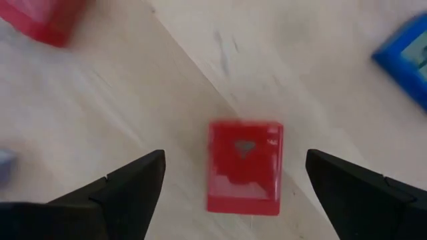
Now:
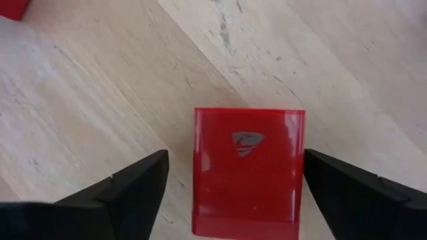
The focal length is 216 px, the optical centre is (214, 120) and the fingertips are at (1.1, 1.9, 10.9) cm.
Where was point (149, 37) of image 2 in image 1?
[166, 63]
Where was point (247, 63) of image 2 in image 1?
[239, 87]
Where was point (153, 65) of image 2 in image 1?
[167, 83]
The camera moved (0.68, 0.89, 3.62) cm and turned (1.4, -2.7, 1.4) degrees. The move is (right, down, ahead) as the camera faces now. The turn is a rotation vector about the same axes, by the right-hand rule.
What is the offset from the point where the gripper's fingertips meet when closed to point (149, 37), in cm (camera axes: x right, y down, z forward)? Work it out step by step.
In image 1: (166, 63)
Lens distortion: small
Without the rotation = (166, 63) rotated by (-1.4, 2.7, -1.4) degrees = (176, 70)
Shift in y = 70 - 37 = 33 px
Pixels from centre = 70 - 120 = -50 px
Depth = (focal length × move down - pixels from centre × move ahead) / shift = (216 × 0.89 - (-50) × 3.62) / 33 = (192.24 - (-181)) / 33 = 373.24 / 33 = 11.3 cm
Right of the camera = (x - centre x) × depth / focal length = (149 - 214) × 11.3 / 216 = -3.4 cm
Down from the camera = (y - centre y) × depth / focal length = (37 - 120) × 11.3 / 216 = -4.3 cm
From the fingertips = (right, down, depth) - fingertips = (-3.4, -4.3, 11.3) - (1.1, 1.9, 10.9) = (-4.5, -6.2, 0.4) cm
Would closing now pinch that exact spot? no
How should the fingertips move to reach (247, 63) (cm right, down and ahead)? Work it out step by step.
In image 1: (239, 87)
Lens distortion: small
Without the rotation = (239, 87) rotated by (-1.4, 2.7, -1.4) degrees = (249, 91)
Shift in y = 91 - 63 = 28 px
Pixels from centre = 91 - 120 = -29 px
Depth = (focal length × move down - pixels from centre × move ahead) / shift = (216 × 0.89 - (-29) × 3.62) / 28 = (192.24 - (-104.98)) / 28 = 297.22 / 28 = 10.6 cm
Right of the camera = (x - centre x) × depth / focal length = (247 - 214) × 10.6 / 216 = 1.6 cm
Down from the camera = (y - centre y) × depth / focal length = (63 - 120) × 10.6 / 216 = -2.8 cm
From the fingertips = (right, down, depth) - fingertips = (1.6, -2.8, 10.6) - (1.1, 1.9, 10.9) = (0.5, -4.7, -0.3) cm
Would closing now pinch that exact spot? no
